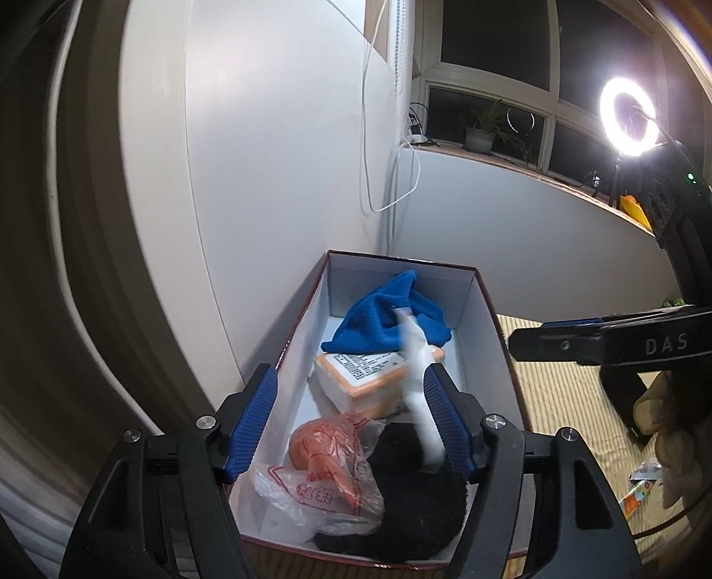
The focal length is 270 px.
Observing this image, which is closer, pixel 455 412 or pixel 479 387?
pixel 455 412

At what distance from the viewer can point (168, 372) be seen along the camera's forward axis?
116mm

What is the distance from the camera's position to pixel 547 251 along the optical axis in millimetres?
604

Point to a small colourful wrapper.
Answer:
(637, 495)

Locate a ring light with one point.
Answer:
(628,116)

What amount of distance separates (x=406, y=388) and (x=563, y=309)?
0.759 metres

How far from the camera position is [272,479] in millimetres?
139

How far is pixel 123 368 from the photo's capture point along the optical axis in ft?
0.321

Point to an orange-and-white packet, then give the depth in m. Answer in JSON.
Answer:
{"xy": [365, 383], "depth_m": 0.211}

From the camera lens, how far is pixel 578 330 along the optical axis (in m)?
0.092

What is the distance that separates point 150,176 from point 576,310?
980mm

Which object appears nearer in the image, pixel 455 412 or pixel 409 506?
pixel 455 412

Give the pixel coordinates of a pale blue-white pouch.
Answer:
(418, 388)

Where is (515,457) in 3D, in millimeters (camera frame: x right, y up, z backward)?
(44, -43, -55)

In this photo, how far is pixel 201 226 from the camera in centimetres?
12.3

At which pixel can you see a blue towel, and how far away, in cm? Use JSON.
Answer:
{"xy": [387, 319], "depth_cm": 26.9}

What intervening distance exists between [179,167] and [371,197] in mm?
440

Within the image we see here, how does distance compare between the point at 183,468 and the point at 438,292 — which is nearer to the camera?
the point at 183,468

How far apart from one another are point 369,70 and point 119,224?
40.0cm

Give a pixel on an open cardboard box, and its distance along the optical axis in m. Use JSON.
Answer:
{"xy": [485, 307], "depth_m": 0.256}

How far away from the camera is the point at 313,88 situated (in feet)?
0.619

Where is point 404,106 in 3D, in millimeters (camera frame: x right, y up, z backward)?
(144, 513, -606)

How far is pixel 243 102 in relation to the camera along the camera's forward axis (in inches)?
4.75
